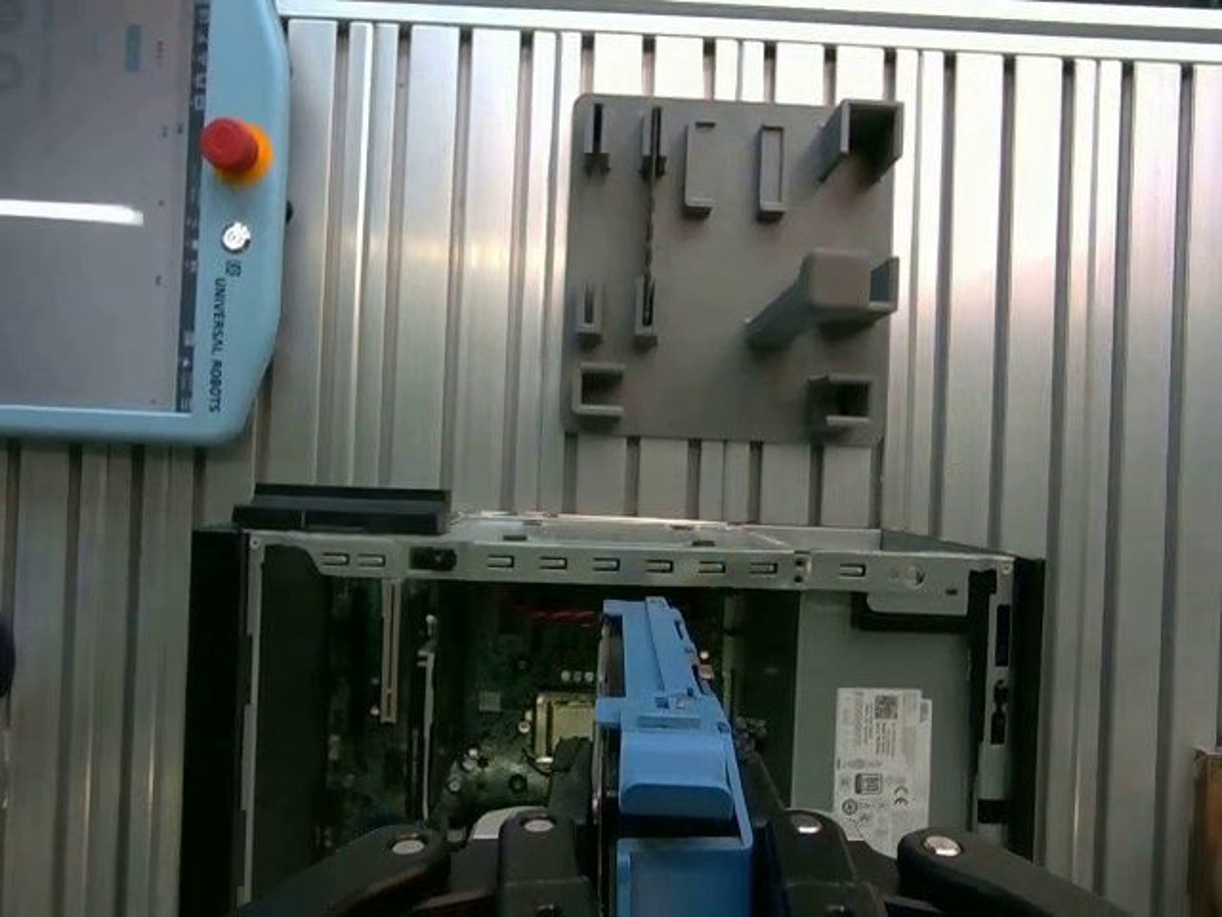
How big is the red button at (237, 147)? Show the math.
True size ≈ 3.1 cm
Edge pixels: (201, 147), (258, 147)
Size in the image = 258 - 201 = 57 px
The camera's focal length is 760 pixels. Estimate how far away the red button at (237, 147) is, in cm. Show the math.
Distance from the camera = focal length · true size / size in the image = 760 · 3.1 / 57 = 41.3 cm
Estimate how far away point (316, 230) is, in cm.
48.2
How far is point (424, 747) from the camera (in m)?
0.401
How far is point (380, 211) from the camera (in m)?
0.483
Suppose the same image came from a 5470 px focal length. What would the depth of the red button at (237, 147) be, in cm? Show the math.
Distance from the camera = focal length · true size / size in the image = 5470 · 3.1 / 57 = 297.5 cm
